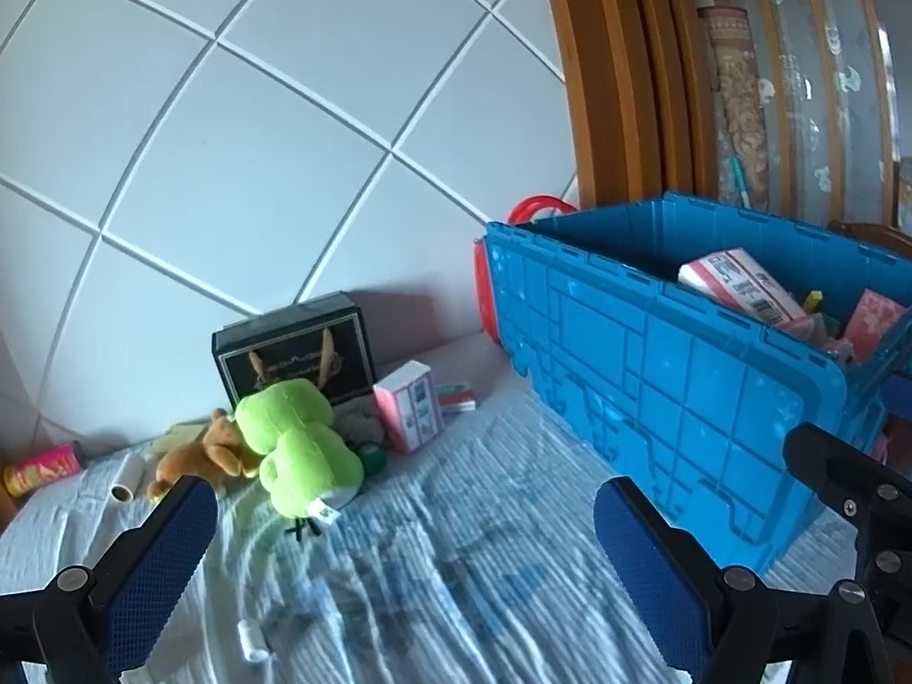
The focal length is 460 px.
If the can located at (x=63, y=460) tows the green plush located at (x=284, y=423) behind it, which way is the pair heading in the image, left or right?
left

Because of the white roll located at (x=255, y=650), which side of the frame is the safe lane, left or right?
right

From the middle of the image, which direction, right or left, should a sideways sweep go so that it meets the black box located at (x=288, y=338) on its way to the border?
left

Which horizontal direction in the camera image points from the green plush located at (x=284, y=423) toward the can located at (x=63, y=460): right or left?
left

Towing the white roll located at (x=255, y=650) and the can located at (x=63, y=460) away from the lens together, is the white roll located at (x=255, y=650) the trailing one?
yes

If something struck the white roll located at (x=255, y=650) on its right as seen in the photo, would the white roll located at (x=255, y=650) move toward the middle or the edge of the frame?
the edge

